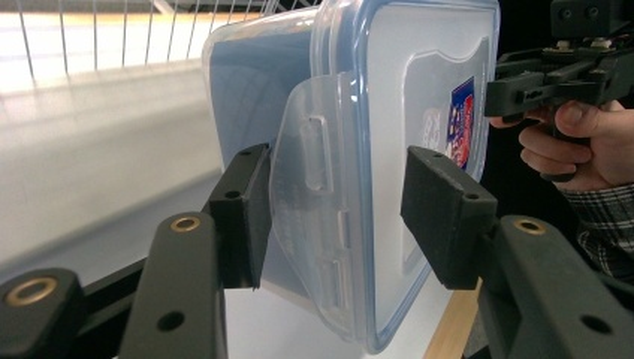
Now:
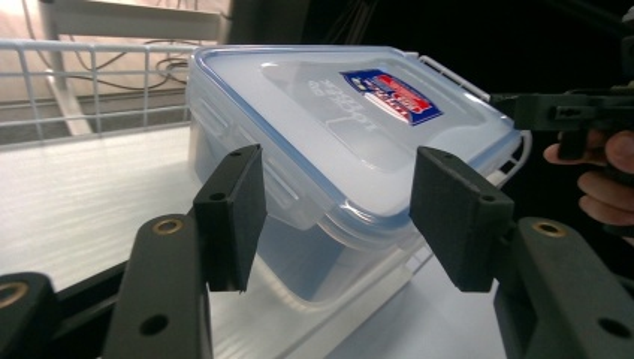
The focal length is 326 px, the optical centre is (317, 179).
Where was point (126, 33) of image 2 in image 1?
out of view
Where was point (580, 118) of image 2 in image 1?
moved
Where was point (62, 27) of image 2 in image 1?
out of view
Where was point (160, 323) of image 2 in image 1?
on the gripper
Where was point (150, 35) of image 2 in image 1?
out of view
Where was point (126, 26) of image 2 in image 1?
out of view
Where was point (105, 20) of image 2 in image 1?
out of view
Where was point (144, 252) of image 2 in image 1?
on the gripper
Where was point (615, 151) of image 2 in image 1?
moved
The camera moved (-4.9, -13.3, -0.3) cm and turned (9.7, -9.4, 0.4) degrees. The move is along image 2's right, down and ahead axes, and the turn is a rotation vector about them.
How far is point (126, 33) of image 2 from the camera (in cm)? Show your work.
Same point in image 1: out of view, so can't triangulate
Estimated depth ≈ 140.2 cm
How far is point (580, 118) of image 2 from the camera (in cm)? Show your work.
Same point in image 1: it moved, so can't triangulate
Estimated depth ≈ 20.3 cm
